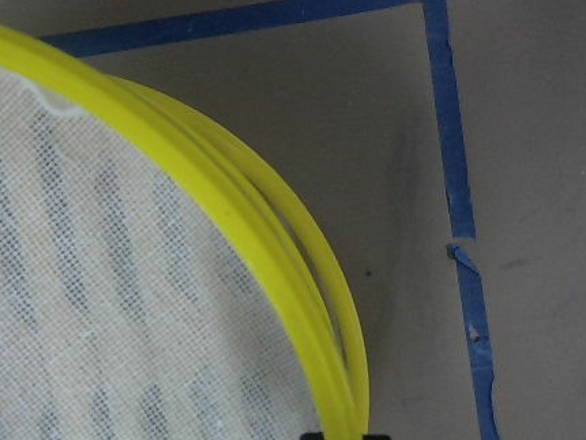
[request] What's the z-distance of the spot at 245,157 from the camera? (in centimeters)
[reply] 24.8 centimeters
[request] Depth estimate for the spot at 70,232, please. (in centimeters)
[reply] 15.6 centimeters
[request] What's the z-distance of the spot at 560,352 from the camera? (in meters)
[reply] 0.275 meters
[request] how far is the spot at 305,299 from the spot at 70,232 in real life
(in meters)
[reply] 0.066 meters
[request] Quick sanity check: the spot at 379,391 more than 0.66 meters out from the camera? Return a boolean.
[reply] false
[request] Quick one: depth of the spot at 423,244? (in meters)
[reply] 0.267 meters
